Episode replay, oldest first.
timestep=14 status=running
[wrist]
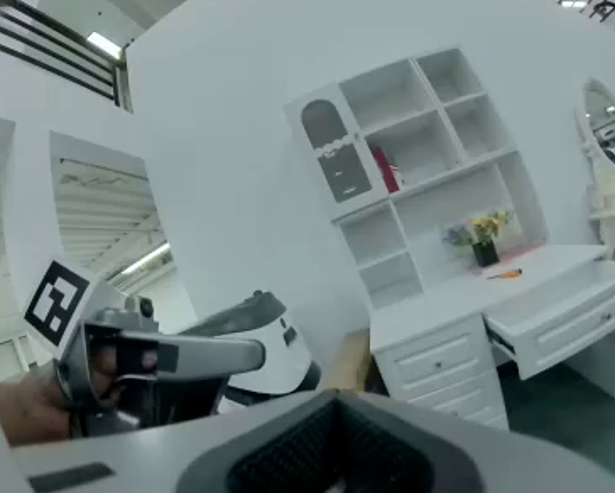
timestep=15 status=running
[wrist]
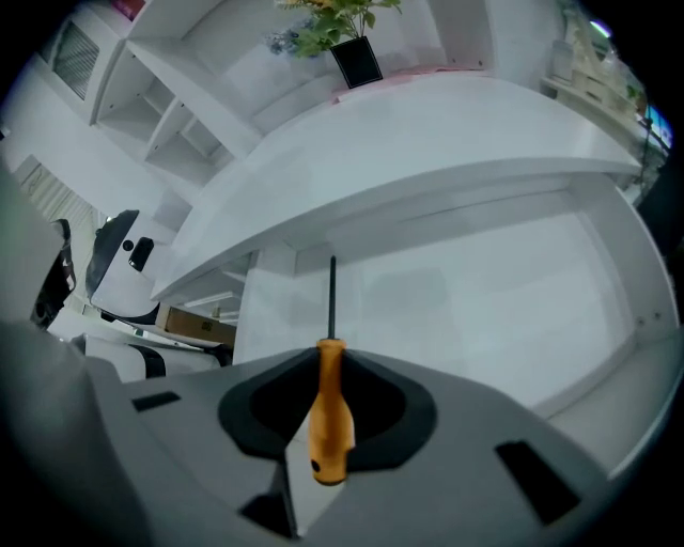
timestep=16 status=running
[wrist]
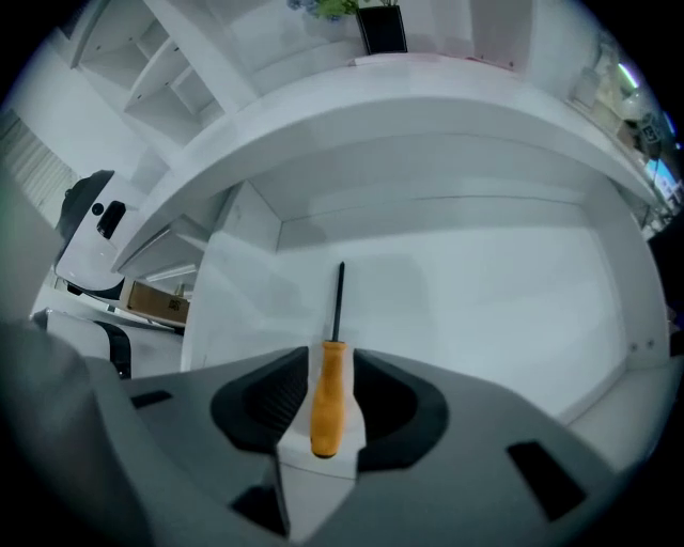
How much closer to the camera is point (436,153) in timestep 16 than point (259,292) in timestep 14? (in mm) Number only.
1041
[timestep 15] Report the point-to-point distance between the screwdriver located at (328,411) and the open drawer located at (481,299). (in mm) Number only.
187
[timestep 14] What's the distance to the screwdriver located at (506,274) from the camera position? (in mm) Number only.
871
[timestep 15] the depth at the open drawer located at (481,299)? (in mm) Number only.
141
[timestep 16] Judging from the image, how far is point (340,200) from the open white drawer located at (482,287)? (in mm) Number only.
178
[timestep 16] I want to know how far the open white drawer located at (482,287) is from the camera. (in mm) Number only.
120
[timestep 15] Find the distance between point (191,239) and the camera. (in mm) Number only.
240
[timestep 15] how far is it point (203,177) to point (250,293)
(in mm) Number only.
663
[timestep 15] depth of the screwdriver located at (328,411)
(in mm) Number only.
98
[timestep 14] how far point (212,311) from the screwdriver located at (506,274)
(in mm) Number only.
1705
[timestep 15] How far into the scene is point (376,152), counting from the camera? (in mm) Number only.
109
